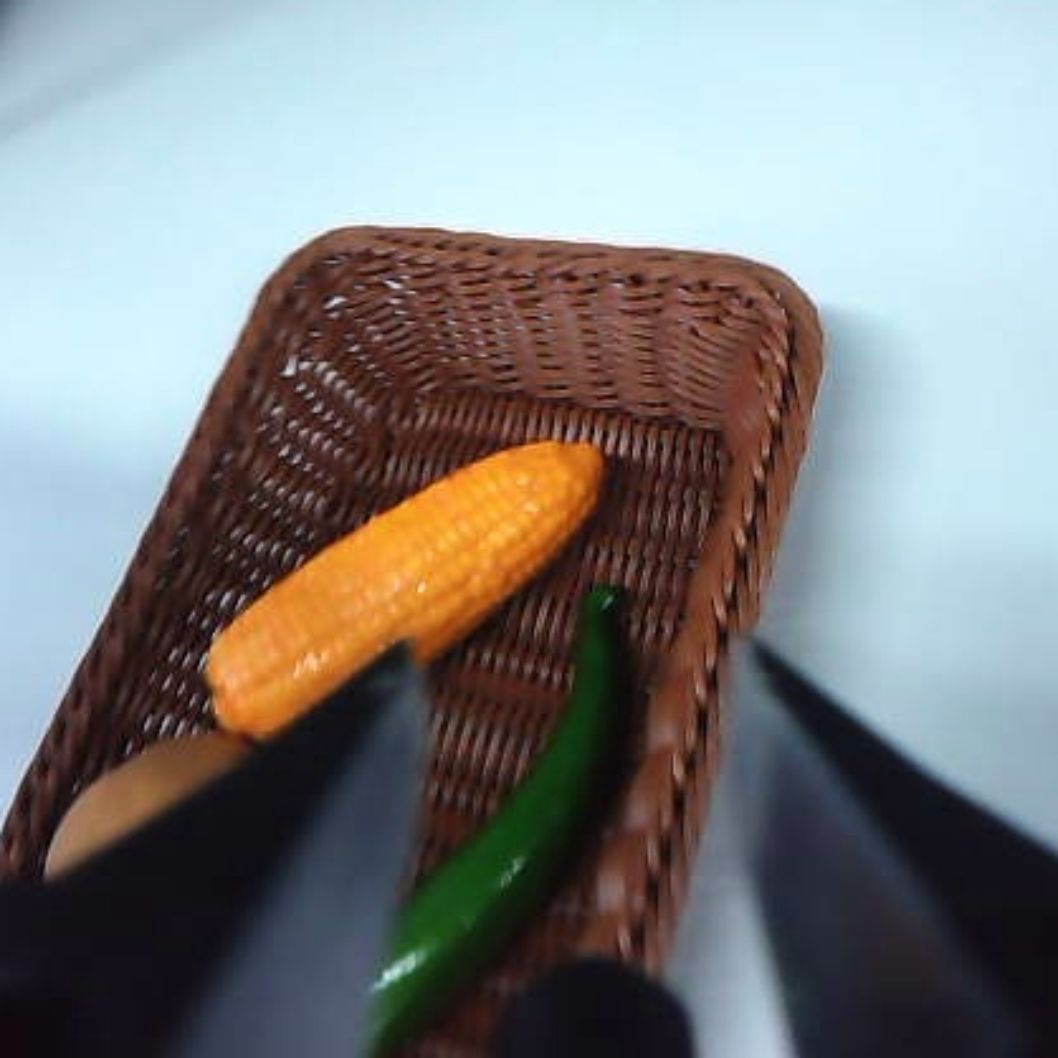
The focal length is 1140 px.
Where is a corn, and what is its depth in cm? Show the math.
Location: (411, 578)
Opposite edges: (214, 702), (604, 468)
Apparent size = √((604 − 214)² + (702 − 468)²) = 455 px
True size ≈ 13.3 cm
Distance from the camera = focal length × true size ÷ apparent size = 1140 × 13.3 ÷ 455 = 33.3 cm
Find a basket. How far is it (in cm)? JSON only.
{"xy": [510, 327], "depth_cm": 38.4}
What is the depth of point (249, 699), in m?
0.326
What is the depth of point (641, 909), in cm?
26.5
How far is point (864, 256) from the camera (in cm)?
40.6
